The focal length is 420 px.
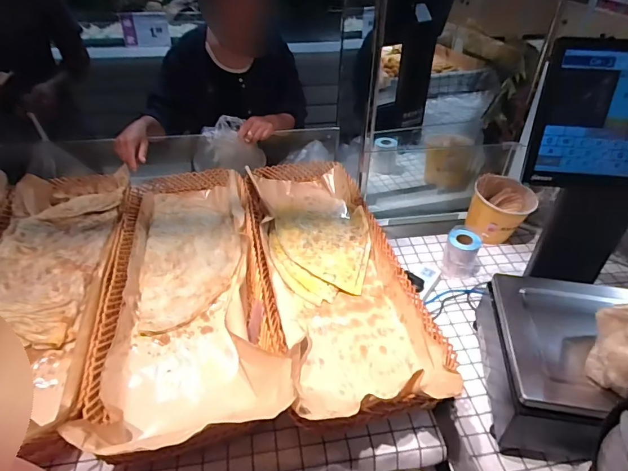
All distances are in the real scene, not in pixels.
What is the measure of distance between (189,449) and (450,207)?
94.3cm

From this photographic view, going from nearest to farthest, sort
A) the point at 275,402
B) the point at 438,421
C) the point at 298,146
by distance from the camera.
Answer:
the point at 275,402 < the point at 438,421 < the point at 298,146

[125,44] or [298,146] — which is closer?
[298,146]

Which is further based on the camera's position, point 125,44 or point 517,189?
point 125,44

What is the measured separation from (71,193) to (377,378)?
2.726ft

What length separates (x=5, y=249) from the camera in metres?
0.838

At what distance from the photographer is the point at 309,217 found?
115.1 cm

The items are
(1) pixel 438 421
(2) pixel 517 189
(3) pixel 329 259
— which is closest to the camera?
(1) pixel 438 421

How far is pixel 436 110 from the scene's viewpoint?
1.971 meters

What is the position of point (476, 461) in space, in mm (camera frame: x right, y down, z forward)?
(283, 394, 739)

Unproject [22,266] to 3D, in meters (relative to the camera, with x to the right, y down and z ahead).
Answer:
(-0.587, 0.063, 0.854)

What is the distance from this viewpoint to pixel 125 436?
2.152 feet

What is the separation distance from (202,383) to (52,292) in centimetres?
35.9

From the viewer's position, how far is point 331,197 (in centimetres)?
122.5

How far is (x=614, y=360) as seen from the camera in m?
0.612

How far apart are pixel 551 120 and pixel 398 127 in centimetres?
88.6

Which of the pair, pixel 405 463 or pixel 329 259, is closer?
pixel 405 463

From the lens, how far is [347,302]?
0.933m

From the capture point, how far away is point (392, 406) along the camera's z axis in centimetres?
67.6

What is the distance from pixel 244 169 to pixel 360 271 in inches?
16.85

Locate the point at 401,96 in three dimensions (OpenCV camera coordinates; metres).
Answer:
(0.311, -0.495, 1.503)

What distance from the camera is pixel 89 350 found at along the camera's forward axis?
28.49 inches

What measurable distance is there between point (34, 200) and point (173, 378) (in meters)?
0.524
